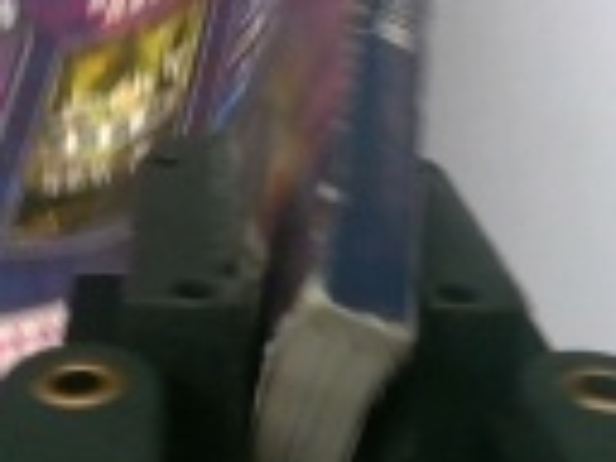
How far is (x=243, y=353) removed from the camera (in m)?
0.079

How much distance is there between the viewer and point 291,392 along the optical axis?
80 mm

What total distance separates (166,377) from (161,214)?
0.018 metres

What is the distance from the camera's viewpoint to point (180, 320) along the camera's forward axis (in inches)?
3.09

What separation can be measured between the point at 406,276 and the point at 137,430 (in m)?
0.023

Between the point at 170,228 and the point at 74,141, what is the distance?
11.5 cm

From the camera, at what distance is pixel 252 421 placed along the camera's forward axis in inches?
3.25

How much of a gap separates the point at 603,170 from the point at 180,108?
0.253 ft

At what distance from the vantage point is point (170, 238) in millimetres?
88

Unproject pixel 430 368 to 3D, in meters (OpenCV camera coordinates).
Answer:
(0.009, 0.010, 0.080)

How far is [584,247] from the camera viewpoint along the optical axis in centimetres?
17.8

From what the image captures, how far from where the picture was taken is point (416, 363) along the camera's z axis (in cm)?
8.0

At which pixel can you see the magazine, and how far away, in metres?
(141, 93), 0.204 metres

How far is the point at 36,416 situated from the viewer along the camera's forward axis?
68 millimetres

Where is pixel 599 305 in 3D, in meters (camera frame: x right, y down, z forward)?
(0.045, 0.012, 0.171)
